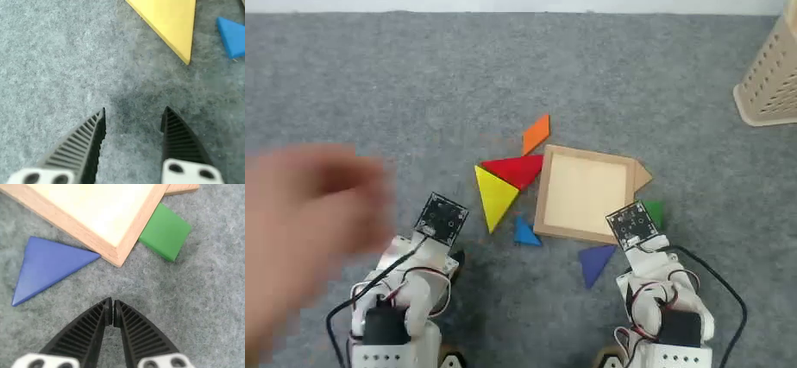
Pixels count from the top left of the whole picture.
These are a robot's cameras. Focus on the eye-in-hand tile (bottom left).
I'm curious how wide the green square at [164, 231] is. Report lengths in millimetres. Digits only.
33
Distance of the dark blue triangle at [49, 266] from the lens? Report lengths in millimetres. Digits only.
114
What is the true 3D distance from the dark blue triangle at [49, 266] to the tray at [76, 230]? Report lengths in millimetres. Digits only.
32
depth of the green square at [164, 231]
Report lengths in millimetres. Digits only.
138
